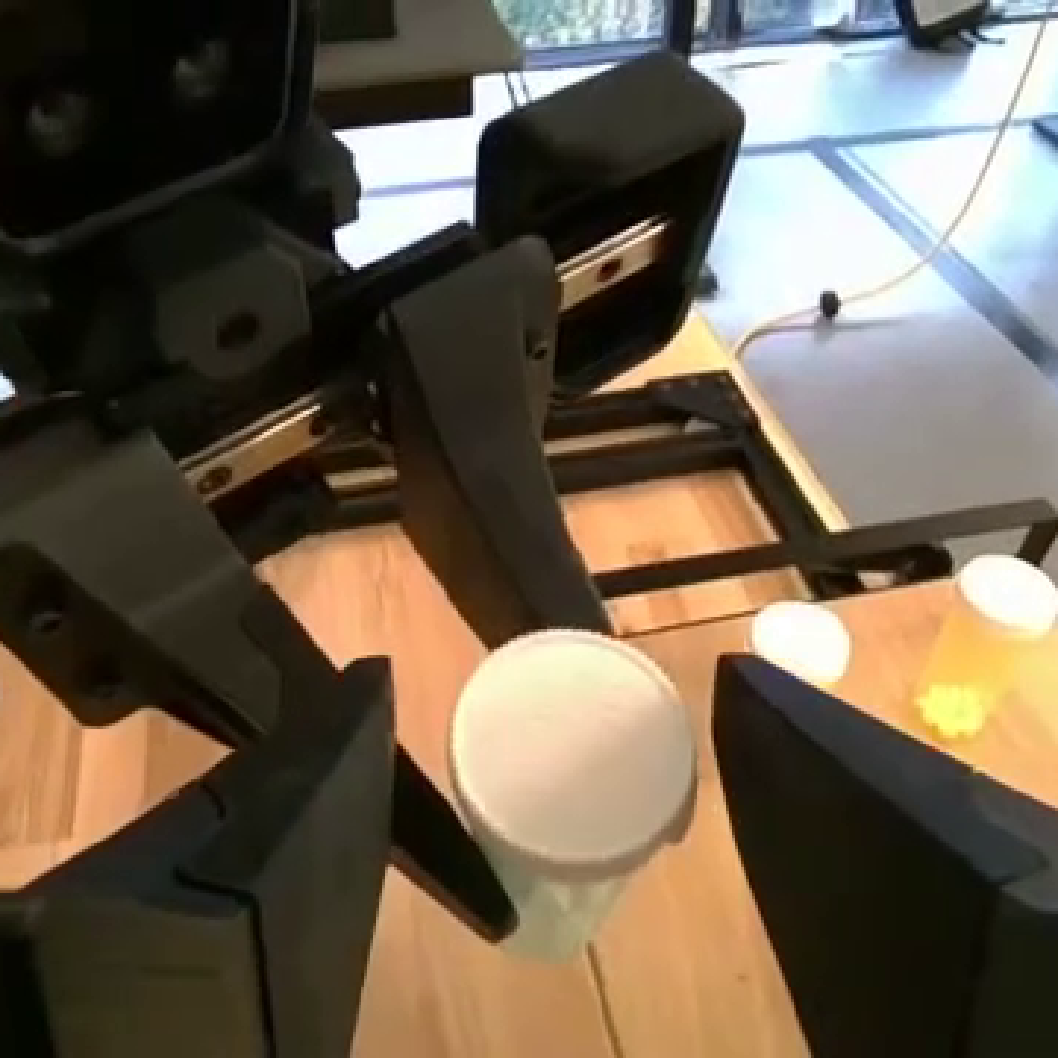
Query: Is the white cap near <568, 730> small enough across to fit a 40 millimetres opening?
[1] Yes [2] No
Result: 1
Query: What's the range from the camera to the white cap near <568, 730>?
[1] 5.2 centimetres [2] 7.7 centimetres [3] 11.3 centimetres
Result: 3
